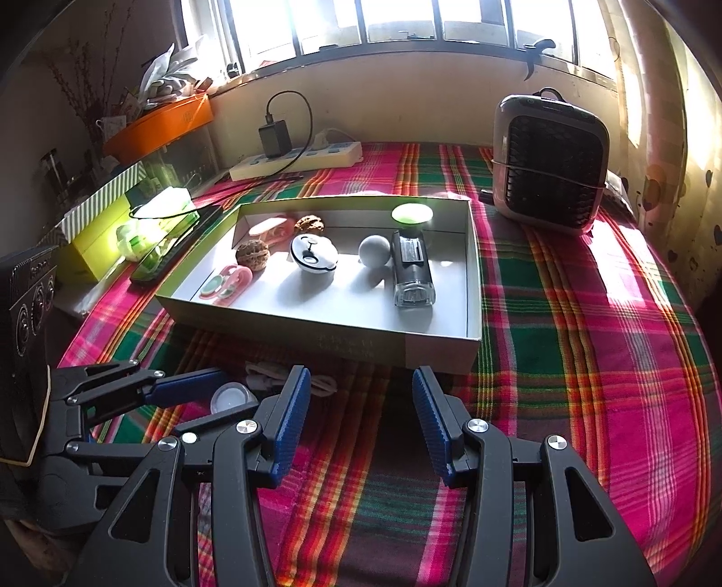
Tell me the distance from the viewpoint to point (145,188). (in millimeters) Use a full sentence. Point (145,188) lies at roughly 454 mm from the camera.
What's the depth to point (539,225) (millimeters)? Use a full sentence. The distance between the lens and point (539,225) is 228 mm.
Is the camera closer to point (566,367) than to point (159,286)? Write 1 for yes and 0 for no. 1
